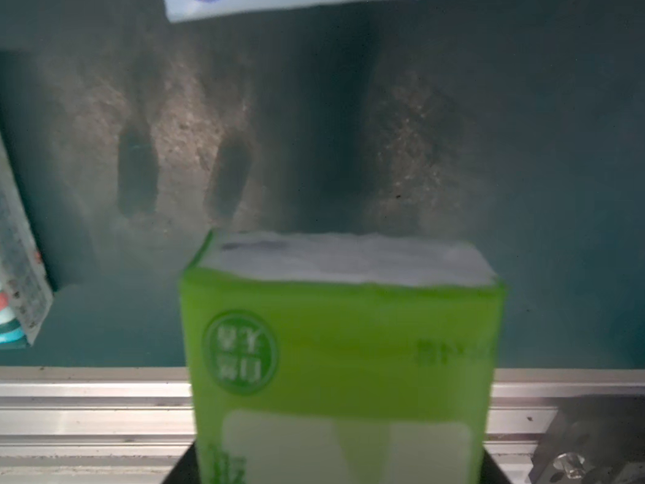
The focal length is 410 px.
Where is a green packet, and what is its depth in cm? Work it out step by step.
Position in the image: (342, 332)
Opposite edges: (197, 422), (485, 422)
Apparent size = 485 - 197 = 288 px
Physical size ≈ 4.5 cm
Depth = focal length * physical size / apparent size = 410 * 4.5 / 288 = 6.4 cm
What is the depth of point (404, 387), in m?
0.061
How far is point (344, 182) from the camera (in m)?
0.134
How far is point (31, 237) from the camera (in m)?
0.132
